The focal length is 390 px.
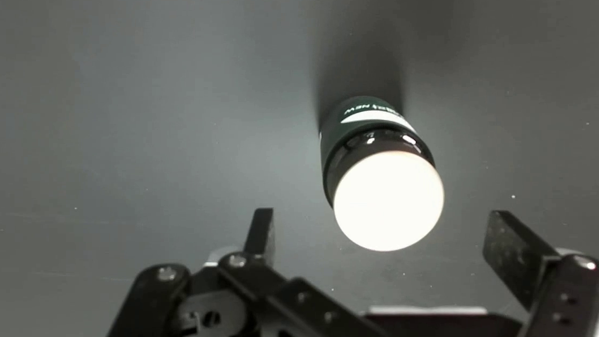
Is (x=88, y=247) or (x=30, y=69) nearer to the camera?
(x=30, y=69)

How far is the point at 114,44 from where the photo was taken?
28.3cm

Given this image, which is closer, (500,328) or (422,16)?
(500,328)

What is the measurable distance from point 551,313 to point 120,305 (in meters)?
0.374

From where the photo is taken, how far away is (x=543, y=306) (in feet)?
0.285

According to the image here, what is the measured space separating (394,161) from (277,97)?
0.128m

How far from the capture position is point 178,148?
31.1 cm

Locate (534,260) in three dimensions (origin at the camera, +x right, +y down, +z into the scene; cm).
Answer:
(7.6, 3.0, 12.4)

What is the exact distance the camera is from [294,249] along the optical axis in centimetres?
34.3

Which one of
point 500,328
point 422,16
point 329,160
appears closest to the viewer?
point 500,328

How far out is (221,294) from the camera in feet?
0.362

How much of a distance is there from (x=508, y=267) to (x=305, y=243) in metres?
0.215

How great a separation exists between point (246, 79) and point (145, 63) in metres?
0.072

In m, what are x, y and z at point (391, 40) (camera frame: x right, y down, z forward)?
(0.065, -0.090, 0.278)

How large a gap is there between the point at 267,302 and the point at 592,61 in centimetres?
30.7

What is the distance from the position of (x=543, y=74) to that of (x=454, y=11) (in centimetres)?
8.2

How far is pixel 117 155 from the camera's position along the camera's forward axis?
0.314 metres

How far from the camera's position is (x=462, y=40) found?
0.277 m

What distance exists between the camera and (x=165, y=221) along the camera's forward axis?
33.5cm

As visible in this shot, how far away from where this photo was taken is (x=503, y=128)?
0.980 feet

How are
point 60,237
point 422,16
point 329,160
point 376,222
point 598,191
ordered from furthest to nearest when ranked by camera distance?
point 60,237 → point 598,191 → point 422,16 → point 329,160 → point 376,222

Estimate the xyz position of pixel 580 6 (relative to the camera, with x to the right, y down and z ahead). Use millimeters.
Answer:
(191, -110, 266)

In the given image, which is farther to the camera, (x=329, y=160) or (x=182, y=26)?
(x=182, y=26)
